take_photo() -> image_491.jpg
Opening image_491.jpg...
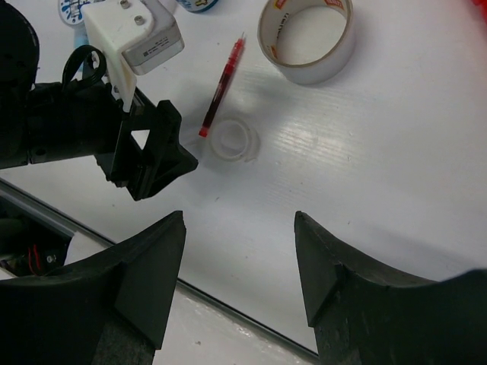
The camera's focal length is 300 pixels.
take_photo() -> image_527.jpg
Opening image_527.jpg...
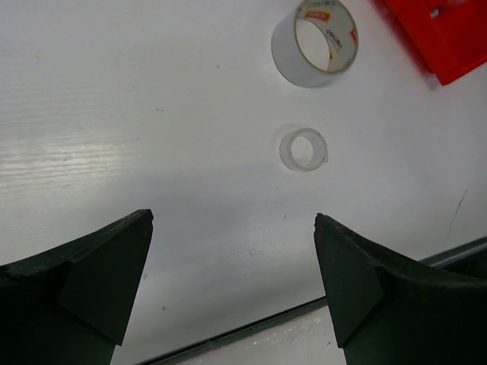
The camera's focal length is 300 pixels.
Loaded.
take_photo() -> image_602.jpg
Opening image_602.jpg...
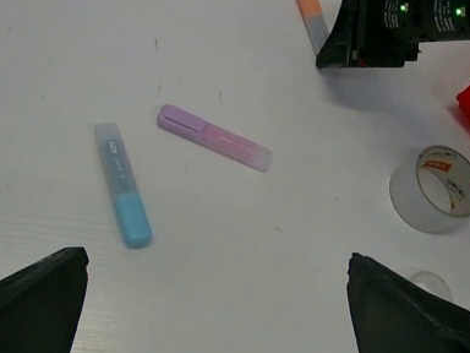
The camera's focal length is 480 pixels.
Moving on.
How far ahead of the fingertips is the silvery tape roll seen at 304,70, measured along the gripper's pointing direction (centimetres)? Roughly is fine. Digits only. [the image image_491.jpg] 16
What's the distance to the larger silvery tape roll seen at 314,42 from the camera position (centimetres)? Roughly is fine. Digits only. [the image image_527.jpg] 35
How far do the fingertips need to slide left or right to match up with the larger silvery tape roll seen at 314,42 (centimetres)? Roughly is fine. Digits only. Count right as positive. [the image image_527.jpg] +9
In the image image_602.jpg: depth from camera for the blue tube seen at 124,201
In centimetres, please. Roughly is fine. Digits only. 41
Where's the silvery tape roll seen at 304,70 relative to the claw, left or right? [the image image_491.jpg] right
